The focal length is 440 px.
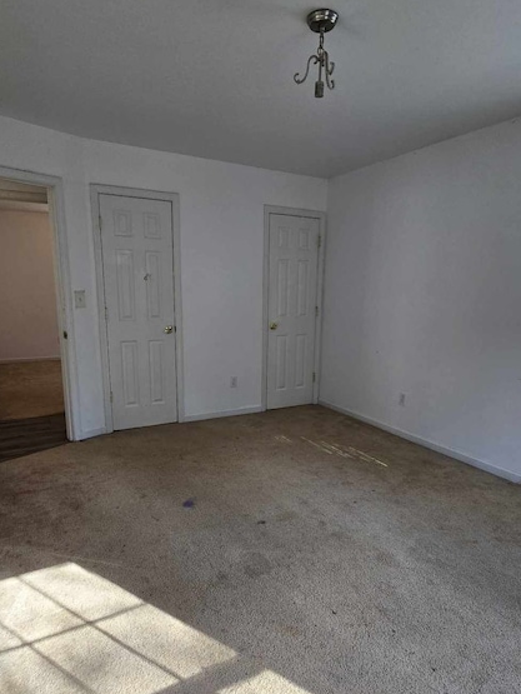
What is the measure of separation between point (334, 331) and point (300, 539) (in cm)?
289

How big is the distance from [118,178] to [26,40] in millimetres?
1622

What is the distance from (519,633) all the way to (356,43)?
274 centimetres

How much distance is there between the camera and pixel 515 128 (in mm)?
3098

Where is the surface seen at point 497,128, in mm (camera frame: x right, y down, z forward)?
(1667, -1499, 3215)

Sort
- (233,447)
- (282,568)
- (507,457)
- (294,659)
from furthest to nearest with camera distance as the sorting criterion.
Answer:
(233,447) > (507,457) > (282,568) > (294,659)

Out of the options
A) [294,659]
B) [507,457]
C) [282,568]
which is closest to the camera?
[294,659]

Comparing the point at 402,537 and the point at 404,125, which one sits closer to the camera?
the point at 402,537

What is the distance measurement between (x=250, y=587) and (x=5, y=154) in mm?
3348

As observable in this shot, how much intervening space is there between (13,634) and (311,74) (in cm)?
305

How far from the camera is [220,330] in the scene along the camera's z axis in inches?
179

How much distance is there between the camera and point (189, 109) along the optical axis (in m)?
3.07

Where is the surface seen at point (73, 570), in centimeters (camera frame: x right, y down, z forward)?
(-91, 110, 208)

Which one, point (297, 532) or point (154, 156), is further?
point (154, 156)

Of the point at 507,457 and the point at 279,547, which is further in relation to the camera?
the point at 507,457

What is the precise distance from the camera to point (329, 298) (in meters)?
4.98

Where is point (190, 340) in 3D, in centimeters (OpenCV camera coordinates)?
(-68, -3, 440)

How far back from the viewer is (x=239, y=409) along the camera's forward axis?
4757 mm

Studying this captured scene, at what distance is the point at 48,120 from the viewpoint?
11.1 feet

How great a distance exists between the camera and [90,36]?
2245 mm

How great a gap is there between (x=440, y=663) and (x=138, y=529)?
5.44 ft

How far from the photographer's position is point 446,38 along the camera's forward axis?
7.13 feet

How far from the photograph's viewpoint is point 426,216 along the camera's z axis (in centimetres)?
380
